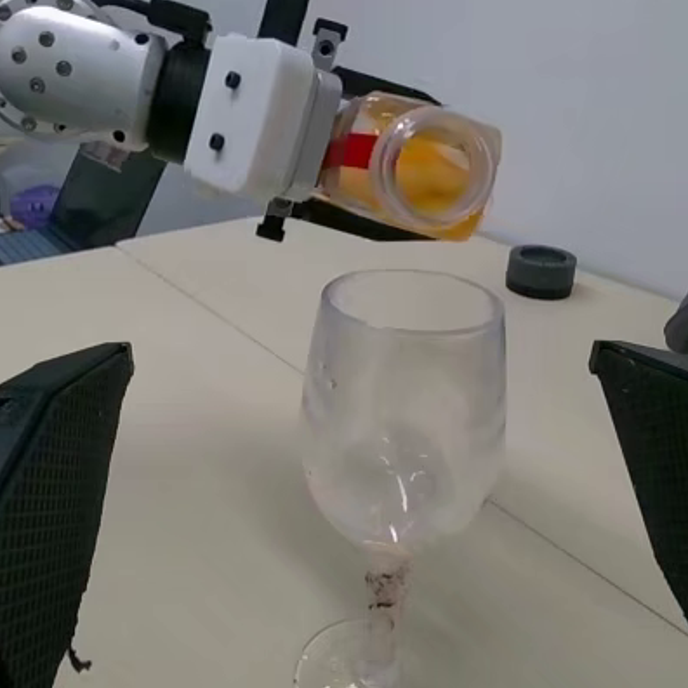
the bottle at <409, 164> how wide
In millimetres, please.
Around 58 mm across.
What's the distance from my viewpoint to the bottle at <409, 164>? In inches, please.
About 9.0 in.
